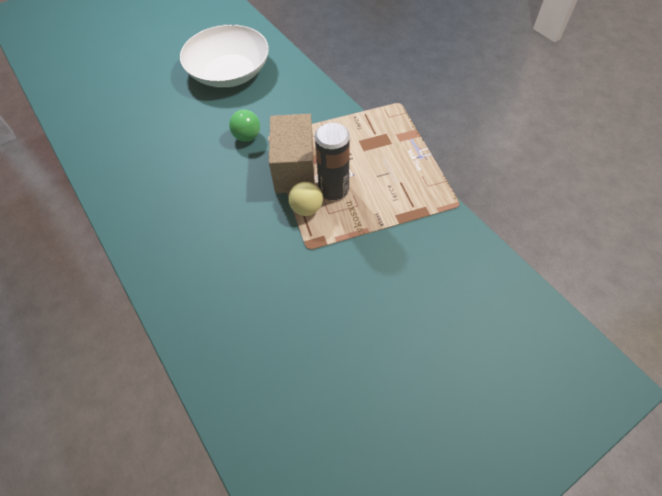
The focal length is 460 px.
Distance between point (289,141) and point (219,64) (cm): 36.1
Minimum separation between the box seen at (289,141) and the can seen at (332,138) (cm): 0.6
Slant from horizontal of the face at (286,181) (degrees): 90
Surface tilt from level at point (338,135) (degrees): 0
